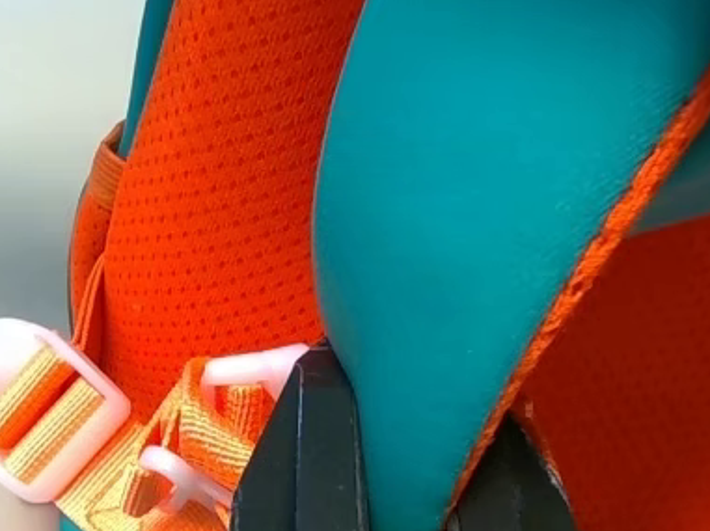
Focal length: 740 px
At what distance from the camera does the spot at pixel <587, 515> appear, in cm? 13.5 centimeters
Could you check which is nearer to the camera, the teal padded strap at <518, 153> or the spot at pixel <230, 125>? The teal padded strap at <518, 153>
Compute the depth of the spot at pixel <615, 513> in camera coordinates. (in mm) 134 millimeters
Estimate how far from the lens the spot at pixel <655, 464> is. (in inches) 5.1 inches
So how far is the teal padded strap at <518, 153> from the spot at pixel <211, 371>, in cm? 7.8 centimeters
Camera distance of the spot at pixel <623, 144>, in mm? 73 millimeters
